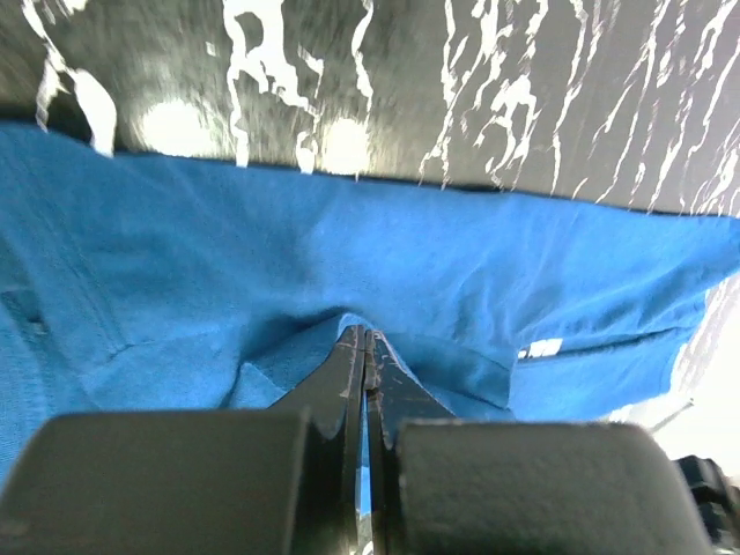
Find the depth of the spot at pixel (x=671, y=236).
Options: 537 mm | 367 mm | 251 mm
367 mm
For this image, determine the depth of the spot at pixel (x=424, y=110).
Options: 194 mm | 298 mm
194 mm
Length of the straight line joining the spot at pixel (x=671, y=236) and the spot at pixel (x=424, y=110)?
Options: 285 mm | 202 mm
285 mm
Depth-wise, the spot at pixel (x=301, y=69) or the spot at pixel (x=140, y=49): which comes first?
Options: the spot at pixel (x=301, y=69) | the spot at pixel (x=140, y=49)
the spot at pixel (x=140, y=49)
